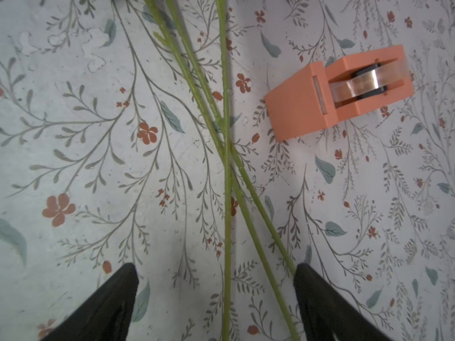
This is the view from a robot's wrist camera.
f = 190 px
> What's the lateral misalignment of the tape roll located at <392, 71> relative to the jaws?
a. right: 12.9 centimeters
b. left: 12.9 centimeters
a
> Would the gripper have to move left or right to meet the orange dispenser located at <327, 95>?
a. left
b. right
b
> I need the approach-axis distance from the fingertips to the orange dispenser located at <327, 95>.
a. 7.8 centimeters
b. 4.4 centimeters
a
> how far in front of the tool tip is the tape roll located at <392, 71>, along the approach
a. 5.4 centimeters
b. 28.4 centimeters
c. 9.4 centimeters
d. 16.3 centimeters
c
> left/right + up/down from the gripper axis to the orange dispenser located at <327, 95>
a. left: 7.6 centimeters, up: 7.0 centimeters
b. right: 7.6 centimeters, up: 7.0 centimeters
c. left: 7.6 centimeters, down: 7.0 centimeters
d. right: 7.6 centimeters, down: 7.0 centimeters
b
